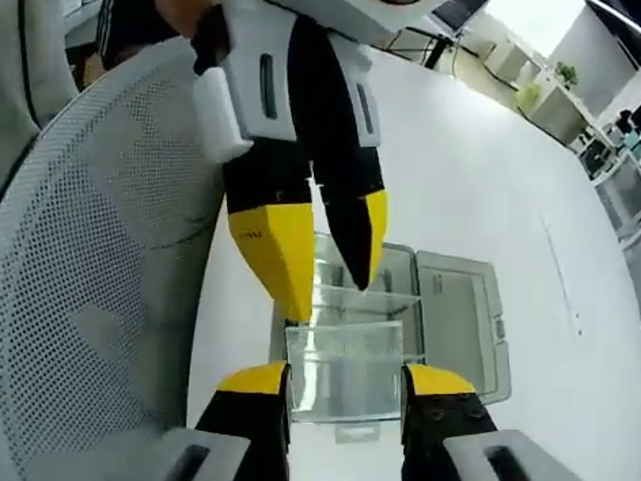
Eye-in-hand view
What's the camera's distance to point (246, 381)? 9 centimeters.
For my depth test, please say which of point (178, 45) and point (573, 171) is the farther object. Point (573, 171).
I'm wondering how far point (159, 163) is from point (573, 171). 117 centimeters.
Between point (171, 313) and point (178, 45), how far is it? 26 centimeters.
